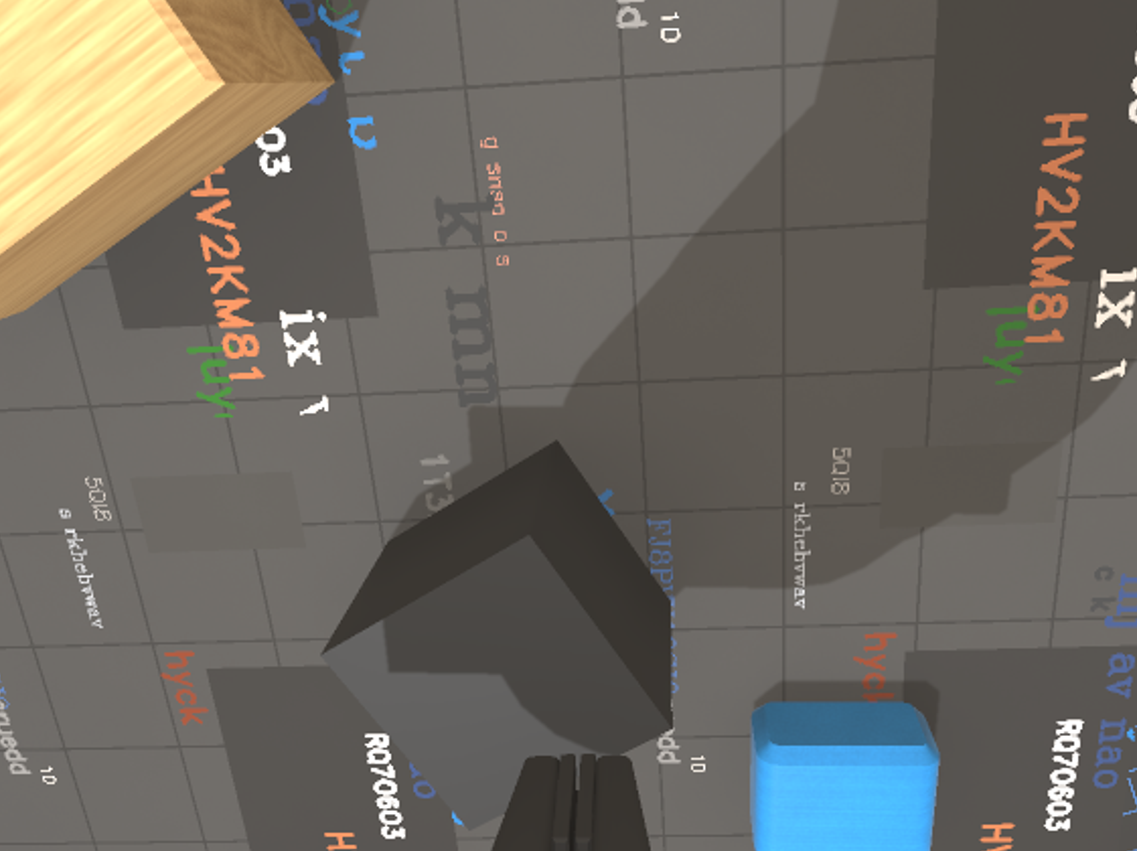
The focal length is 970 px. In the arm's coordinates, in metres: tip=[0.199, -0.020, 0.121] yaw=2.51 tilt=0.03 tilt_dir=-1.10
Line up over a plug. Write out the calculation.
Plug: at (842, 789)
Where the gripper would land: (589, 714)
Error right in the image ≈ 0.051 m
Error up in the image ≈ -0.036 m
Image right, in the arm's axes = (cos(yaw), sin(yaw)) = (cos(2.51), sin(2.51)) = (-0.807, 0.590)
Image up, in the arm's axes = (-sin(yaw), cos(yaw)) = (-0.590, -0.807)
Move = error right × image right + error up × image up = 0.051 × (-0.807, 0.590) + (-0.036) × (-0.590, -0.807) = (-0.020, 0.059) m
Goal = tip + move = (0.199, -0.020) + (-0.020, 0.059) = (0.179, 0.039) m
Length of the move = √((-0.020)² + 0.059²) = 0.062 m
Lined up before the move (within 0.02 m)? 0.062 ≥ 0.02, so no
